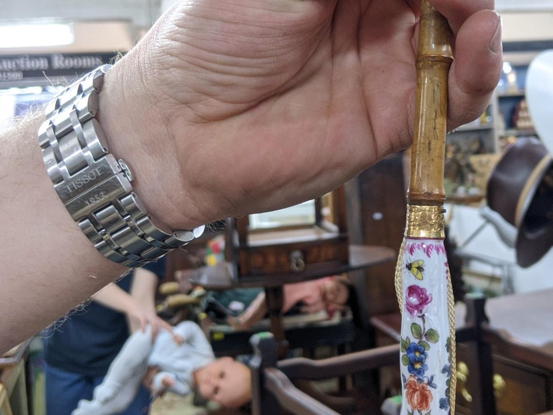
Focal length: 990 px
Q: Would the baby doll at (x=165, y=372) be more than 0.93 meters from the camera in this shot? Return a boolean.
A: True
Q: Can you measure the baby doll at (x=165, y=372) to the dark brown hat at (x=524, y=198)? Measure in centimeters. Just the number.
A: 89.9
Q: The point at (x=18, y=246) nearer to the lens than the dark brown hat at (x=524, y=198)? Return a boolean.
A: True
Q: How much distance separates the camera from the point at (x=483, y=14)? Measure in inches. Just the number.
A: 29.9
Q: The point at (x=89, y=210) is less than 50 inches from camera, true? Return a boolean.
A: True
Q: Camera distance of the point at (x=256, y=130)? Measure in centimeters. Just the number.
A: 89.7
